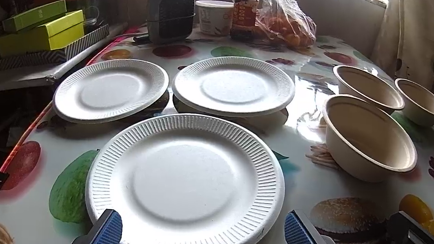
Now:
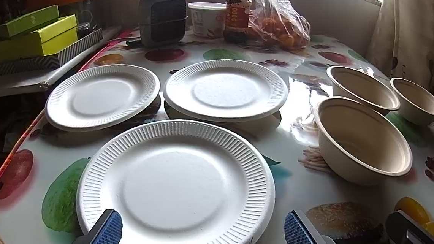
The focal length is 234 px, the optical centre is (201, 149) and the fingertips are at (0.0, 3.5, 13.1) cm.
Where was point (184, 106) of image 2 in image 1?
[194, 100]
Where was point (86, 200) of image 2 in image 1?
[96, 190]
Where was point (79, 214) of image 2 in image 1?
[89, 205]
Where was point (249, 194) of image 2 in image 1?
[259, 187]
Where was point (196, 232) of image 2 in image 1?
[207, 223]
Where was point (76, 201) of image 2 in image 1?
[85, 192]
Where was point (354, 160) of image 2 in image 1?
[362, 155]
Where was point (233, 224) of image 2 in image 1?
[244, 216]
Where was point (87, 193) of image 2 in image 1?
[96, 184]
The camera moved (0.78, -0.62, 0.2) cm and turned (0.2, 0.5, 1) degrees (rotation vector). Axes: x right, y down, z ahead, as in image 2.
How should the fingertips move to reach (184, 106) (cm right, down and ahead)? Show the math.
Match in image 1: (194, 100)
Lens distortion: small
Without the rotation = (194, 100) rotated by (-0.2, -0.5, -1) degrees = (191, 101)
Shift in x = 191 - 184 = 7 px, too small to triangulate
Depth by eye ≈ 28.7 cm
Right of the camera = (x - centre x) * depth / focal length = (184 - 201) * 28.7 / 234 = -2.1 cm
Down from the camera = (y - centre y) * depth / focal length = (106 - 149) * 28.7 / 234 = -5.3 cm
Offset = (right, down, depth) - fingertips = (-2.1, -5.3, 28.7) - (0.0, 3.5, 13.1) = (-2.1, -8.8, 15.6) cm
If I closed now, would that point be between the fingertips? no
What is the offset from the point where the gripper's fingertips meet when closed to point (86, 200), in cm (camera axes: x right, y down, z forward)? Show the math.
Match in image 1: (96, 190)
Lens distortion: too large to triangulate
Depth by eye ≈ 18.0 cm
Right of the camera ≈ -9.8 cm
Down from the camera ≈ 4.4 cm
Offset = (right, down, depth) - fingertips = (-9.8, 4.4, 18.0) - (0.0, 3.5, 13.1) = (-9.8, 0.9, 4.9) cm
If I closed now, would that point be between the fingertips? no
